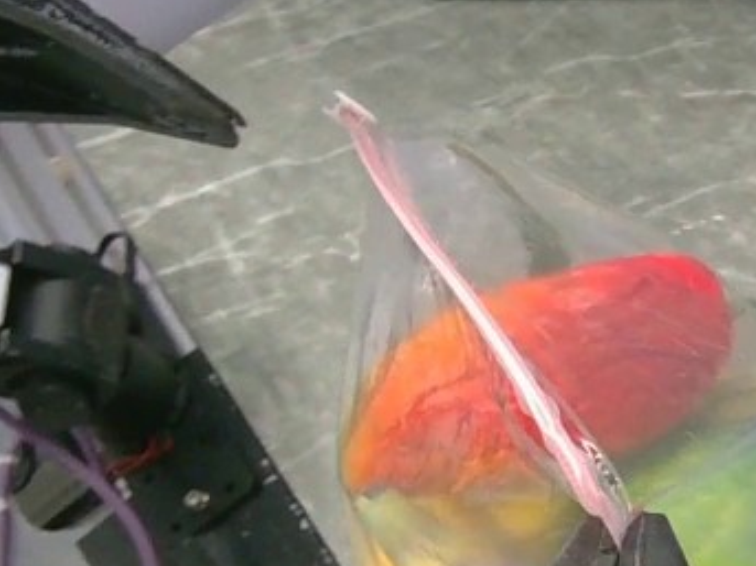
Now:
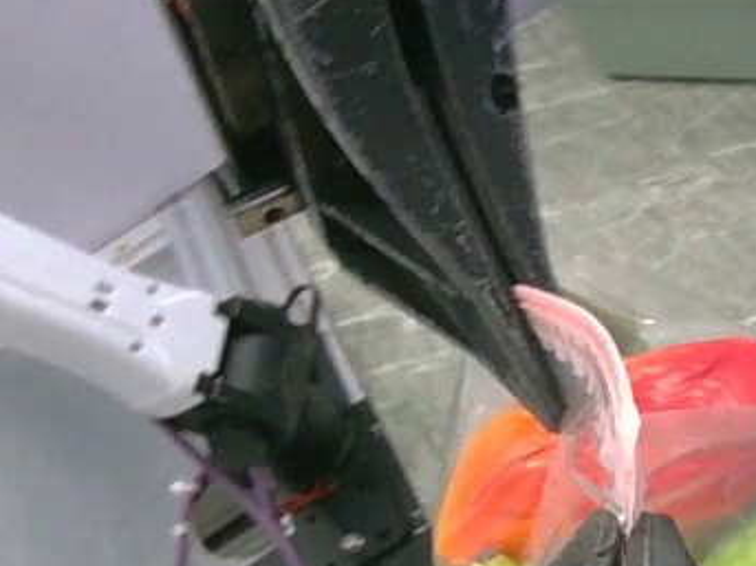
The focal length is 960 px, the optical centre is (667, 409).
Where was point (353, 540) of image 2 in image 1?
[198, 497]
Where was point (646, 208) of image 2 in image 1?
[481, 130]
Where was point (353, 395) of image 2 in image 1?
[184, 346]
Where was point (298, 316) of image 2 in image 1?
[112, 266]
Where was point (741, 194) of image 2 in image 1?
[577, 111]
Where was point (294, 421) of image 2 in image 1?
[114, 373]
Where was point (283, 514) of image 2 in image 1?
[117, 477]
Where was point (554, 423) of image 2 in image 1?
moved
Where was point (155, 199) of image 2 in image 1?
out of view
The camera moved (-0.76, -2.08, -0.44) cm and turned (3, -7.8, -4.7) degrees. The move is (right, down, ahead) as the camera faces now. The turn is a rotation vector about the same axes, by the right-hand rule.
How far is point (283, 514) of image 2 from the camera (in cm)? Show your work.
In image 1: (117, 477)
Lens distortion: small
With the camera's turn undone = (117, 477) rotated by (-3, 7.8, 4.7) degrees = (272, 484)
Parallax in y = 484 - 514 = -30 px
Pixels from centre = 484 - 409 = 75 px
Depth = (focal length × move down - pixels from centre × move ahead) / parallax = (960 × (-2.08) - 75 × (-0.44)) / (-30) = (-1996.8 - (-33)) / (-30) = -1963.8 / (-30) = 65.5 cm
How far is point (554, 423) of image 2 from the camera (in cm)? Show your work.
In image 1: it moved, so can't triangulate
Depth by eye ≈ 24.0 cm
